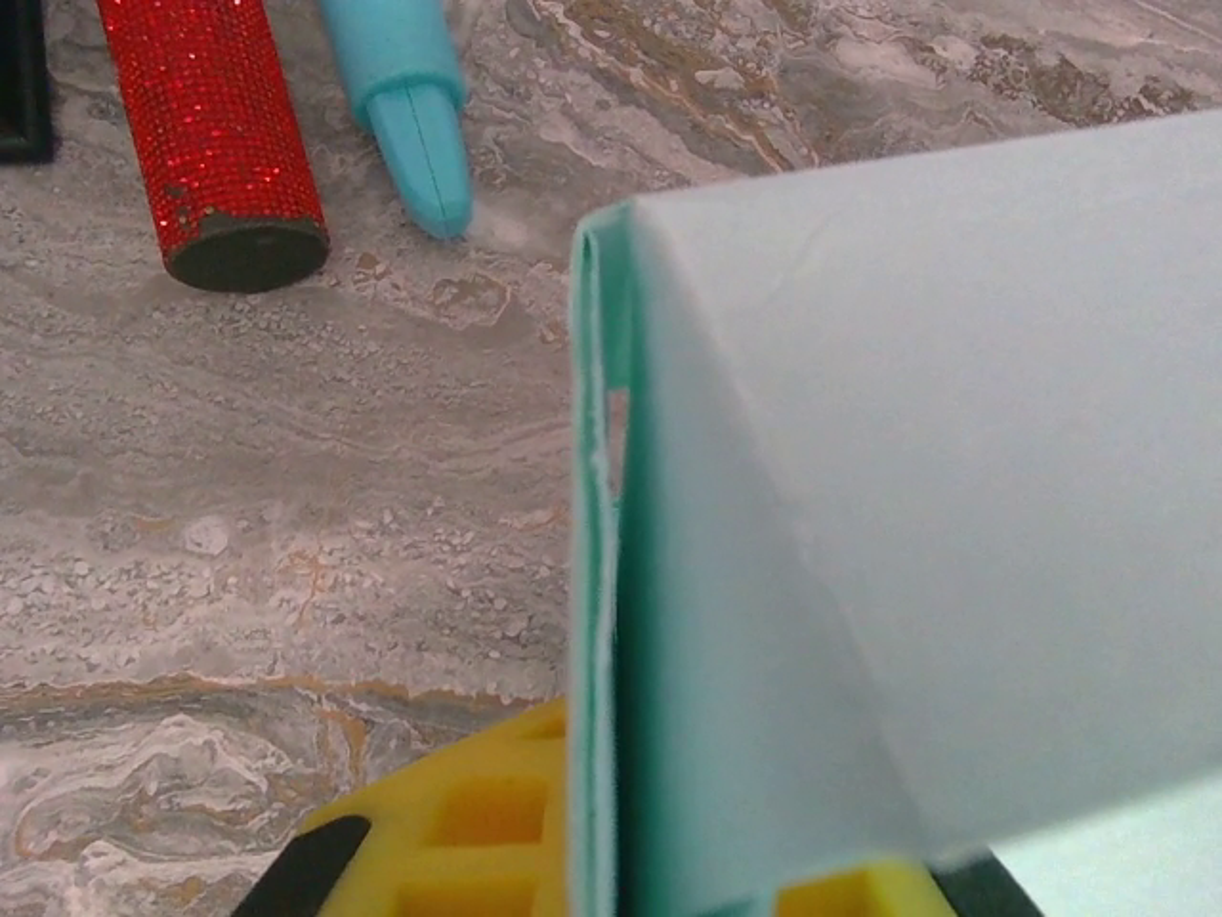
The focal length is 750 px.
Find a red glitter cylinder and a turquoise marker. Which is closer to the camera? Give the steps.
Red glitter cylinder: pixel (235, 209), depth ≈ 17.1 cm
Turquoise marker: pixel (392, 46), depth ≈ 19.3 cm
Comparison: 17.1 < 19.3
Closer: red glitter cylinder
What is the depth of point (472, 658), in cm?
19.9
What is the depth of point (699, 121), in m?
0.243
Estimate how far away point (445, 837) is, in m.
0.062
